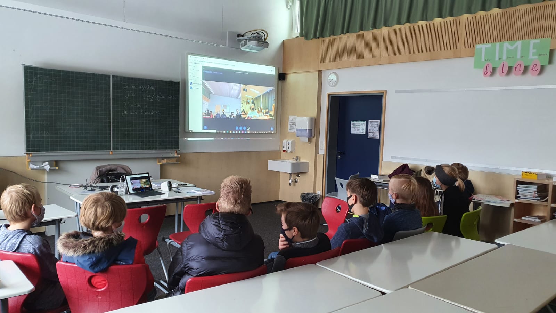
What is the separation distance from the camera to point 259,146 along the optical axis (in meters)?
7.42

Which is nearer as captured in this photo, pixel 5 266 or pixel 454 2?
pixel 5 266

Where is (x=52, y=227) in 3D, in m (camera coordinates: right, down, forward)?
(-2.98, 0.93, 5.15)

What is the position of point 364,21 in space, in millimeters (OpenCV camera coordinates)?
(1404, -2209, 6363)

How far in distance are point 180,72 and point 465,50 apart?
4.20m

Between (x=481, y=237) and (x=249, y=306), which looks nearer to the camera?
(x=249, y=306)

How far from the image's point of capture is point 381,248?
7.89 ft

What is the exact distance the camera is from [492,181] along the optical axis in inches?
200

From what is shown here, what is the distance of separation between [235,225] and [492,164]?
429cm

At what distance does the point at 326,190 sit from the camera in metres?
7.24

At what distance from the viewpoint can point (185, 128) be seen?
20.9ft

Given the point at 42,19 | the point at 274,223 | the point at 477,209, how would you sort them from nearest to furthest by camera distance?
the point at 477,209
the point at 42,19
the point at 274,223

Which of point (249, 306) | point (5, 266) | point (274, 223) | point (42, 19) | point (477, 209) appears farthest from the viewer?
point (274, 223)

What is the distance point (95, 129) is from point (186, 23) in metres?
2.24

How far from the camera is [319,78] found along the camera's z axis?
707cm

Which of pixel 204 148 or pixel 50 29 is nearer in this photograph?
pixel 50 29

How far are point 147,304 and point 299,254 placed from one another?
962 mm

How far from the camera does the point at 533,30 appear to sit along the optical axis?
186 inches

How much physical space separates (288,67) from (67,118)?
13.1 feet

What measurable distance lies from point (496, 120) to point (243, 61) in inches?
163

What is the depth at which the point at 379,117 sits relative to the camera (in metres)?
6.59

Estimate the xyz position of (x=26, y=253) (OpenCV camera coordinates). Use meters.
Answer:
(-1.31, 0.50, 2.03)

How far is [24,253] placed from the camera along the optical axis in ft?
6.47
